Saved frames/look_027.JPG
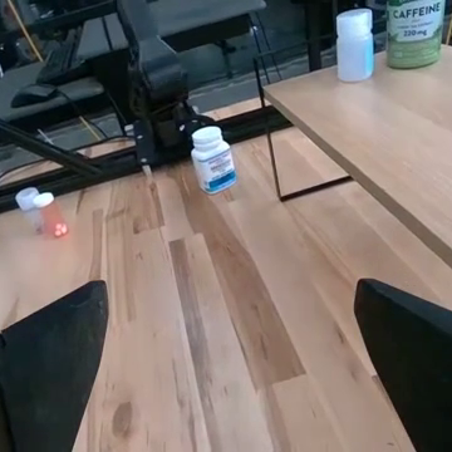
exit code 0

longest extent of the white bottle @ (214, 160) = 9.1 cm
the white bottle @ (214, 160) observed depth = 54.3 cm
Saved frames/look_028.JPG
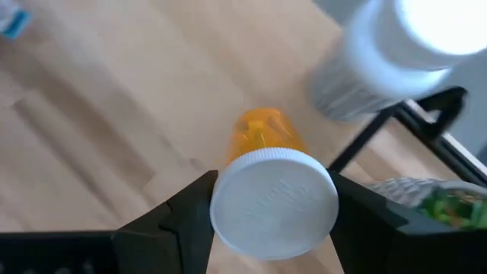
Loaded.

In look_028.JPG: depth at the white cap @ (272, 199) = 8.0 cm
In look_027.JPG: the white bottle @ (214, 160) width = 5.5 cm
